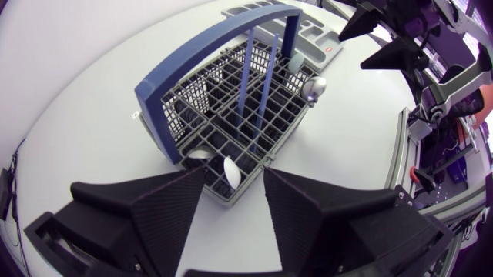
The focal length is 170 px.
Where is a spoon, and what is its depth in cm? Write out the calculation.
Position in the image: (313, 87)
Edges: (306, 81), (320, 94)
Span in pixels = √((320 - 306)² + (94 - 81)²) = 19 px
Actual span ≈ 2.3 cm
Depth = focal length × actual span / span in pixels = 170 × 2.3 / 19 = 20.6 cm
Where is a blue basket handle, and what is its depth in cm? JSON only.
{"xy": [172, 69], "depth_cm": 9.4}
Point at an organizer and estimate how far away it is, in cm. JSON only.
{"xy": [189, 105], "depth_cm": 19.2}
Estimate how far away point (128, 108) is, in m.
0.334
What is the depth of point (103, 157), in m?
0.272
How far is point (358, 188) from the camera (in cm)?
26.2
